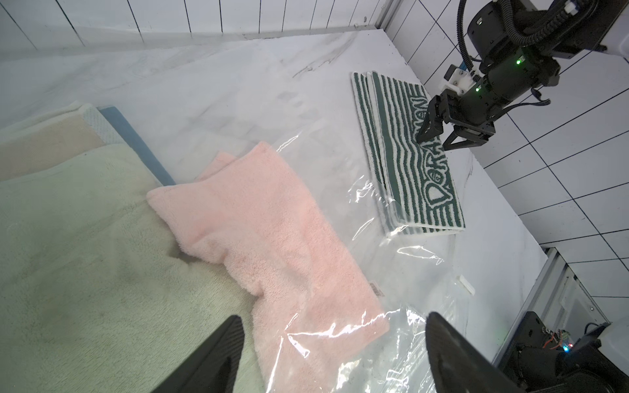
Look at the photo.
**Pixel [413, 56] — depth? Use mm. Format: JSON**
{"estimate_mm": 612}

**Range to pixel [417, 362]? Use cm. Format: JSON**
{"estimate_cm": 33}

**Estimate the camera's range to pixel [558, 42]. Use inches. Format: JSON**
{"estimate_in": 10}

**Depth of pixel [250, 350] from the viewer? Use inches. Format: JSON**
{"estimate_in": 9}

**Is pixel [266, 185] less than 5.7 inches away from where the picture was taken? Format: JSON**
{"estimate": false}

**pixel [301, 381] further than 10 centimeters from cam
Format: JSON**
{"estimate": true}

